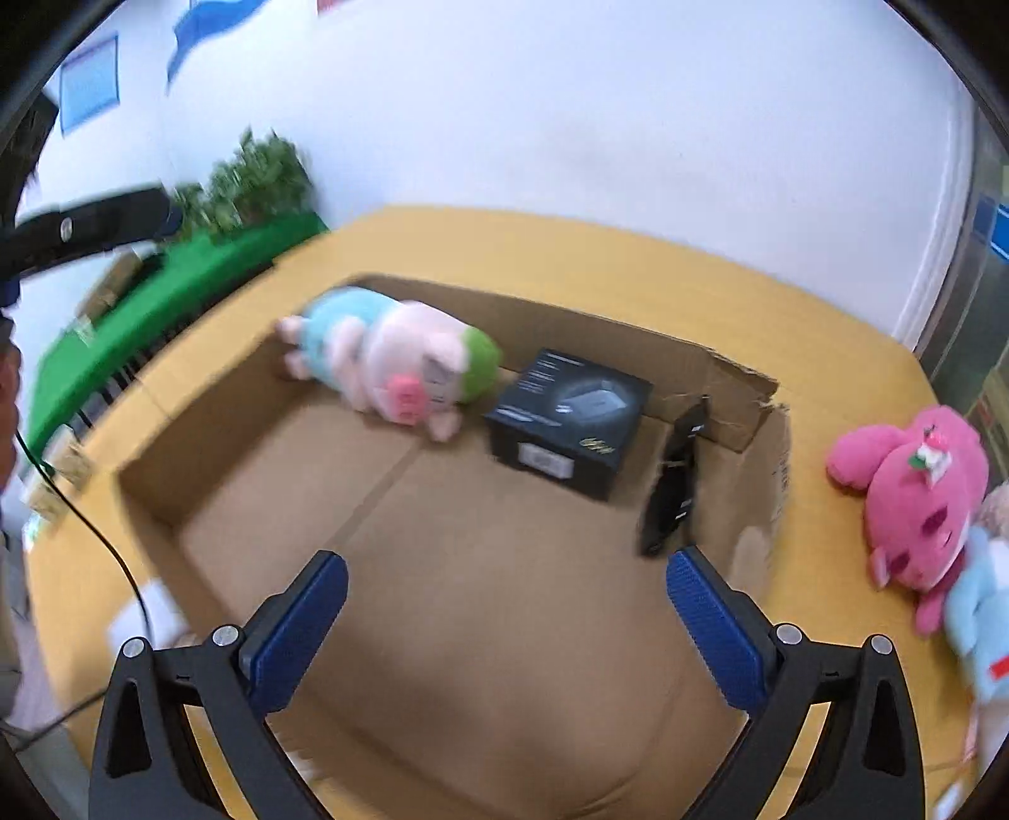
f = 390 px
The width across the black charger box seen at (568, 420) works out to 100 millimetres.
For the open cardboard box seen at (209, 404) versus the plant seen at (252, 185), the deeper object is the plant.
In camera coordinates, the yellow wooden table seen at (568, 246) has a depth of 604 millimetres.
